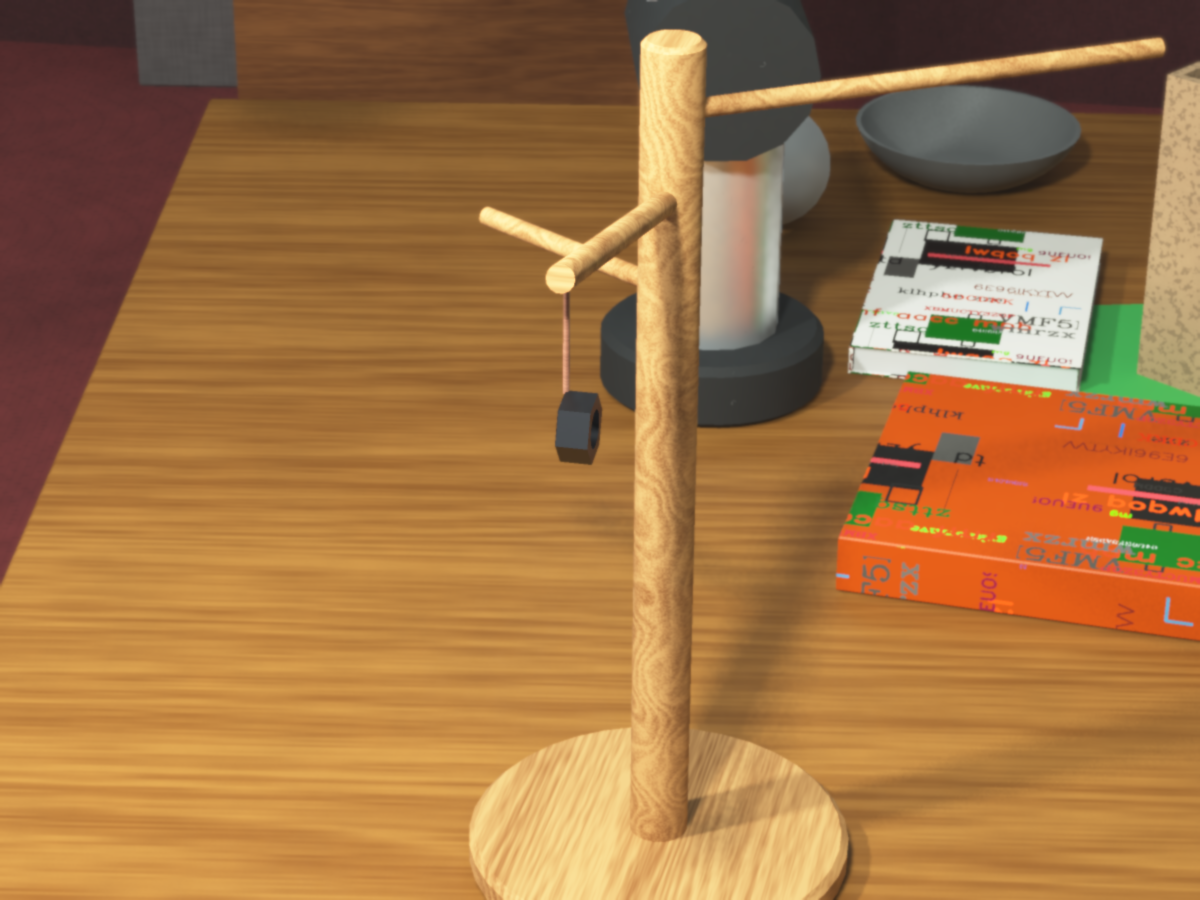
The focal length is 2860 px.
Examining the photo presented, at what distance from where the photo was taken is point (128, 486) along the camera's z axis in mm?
1421

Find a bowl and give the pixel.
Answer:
[967, 136]

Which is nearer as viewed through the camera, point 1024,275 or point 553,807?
point 553,807

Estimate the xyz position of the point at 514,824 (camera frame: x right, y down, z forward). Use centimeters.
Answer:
(-3.4, 14.9, 113.8)

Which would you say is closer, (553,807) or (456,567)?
(553,807)

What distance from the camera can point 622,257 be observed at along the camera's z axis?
168.1 cm

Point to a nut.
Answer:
[578, 427]

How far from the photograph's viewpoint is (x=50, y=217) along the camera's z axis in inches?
139.38

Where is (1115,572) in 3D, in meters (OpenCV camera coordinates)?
(0.233, 0.055, 1.291)

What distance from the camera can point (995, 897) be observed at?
3.677 ft

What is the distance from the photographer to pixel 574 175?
1.796m

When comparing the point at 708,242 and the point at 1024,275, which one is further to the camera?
the point at 1024,275

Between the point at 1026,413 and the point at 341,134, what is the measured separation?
23.61 inches

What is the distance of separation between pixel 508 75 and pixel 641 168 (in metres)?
2.224

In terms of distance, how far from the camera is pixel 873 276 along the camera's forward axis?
5.442 feet

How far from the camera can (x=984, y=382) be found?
57.72 inches

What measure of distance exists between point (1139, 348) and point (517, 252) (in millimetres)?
376

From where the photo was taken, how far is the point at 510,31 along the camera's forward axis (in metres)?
3.180

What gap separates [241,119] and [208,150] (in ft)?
0.191
